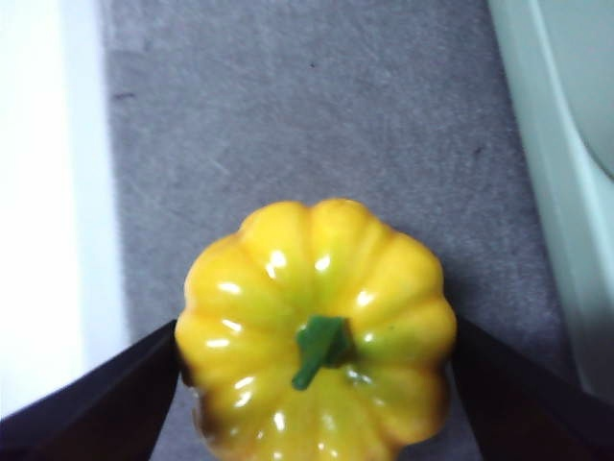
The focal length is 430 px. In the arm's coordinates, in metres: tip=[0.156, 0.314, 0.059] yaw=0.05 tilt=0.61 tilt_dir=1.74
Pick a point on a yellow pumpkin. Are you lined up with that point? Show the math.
Yellow pumpkin: pixel (317, 327)
Spot straight below the gripper: (318, 333)
Gap right in the image ≈ 0.001 m
Gap up in the image ≈ 0.001 m
Image right, in the arm's axes = (cos(yaw), sin(yaw)) = (cos(0.05), sin(0.05)) = (0.999, 0.050)
Image up, in the arm's axes = (-sin(yaw), cos(yaw)) = (-0.050, 0.999)
Move = gap right * image right + gap up * image up = 0.001 * (0.999, 0.050) + 0.001 * (-0.050, 0.999) = (0.001, 0.001) m
Goal = tip + move = (0.156, 0.314) + (0.001, 0.001) = (0.157, 0.315) m
Length of the move = sqrt(0.001^2 + 0.001^2) = 0.001 m
Lined up (within 0.02 m)? 0.001 < 0.02, so yes
